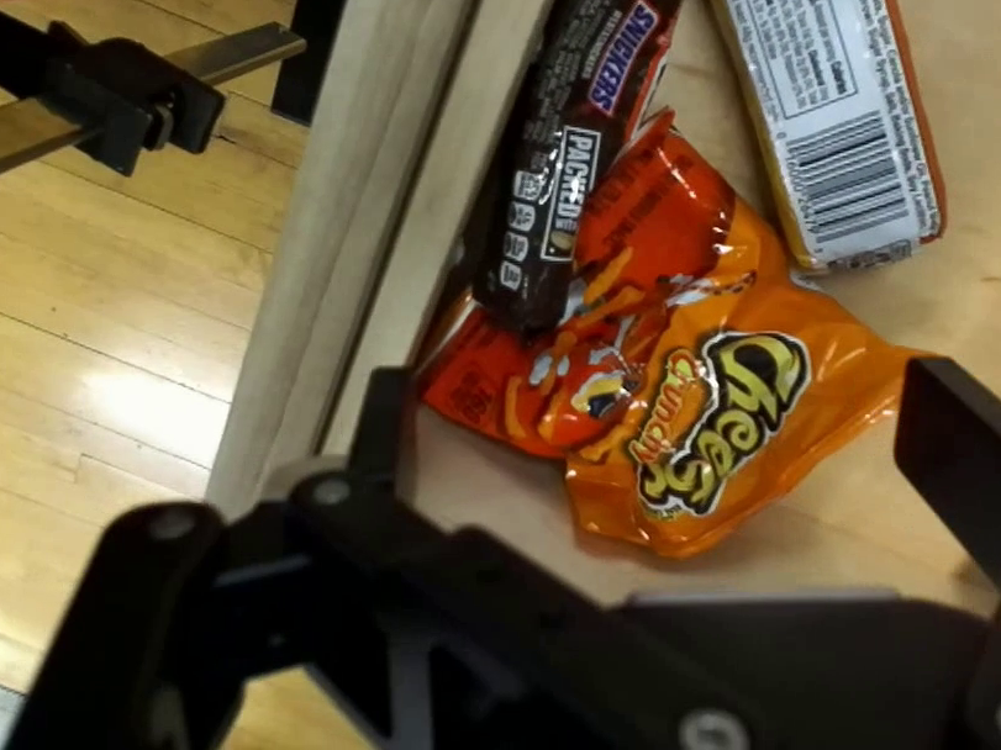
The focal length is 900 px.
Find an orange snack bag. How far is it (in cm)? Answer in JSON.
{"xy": [707, 375], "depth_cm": 25.8}
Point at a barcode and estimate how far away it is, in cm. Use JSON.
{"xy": [844, 174], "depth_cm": 24.3}
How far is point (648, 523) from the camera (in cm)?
27.0
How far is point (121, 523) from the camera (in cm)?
10.8
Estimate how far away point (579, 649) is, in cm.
8.1
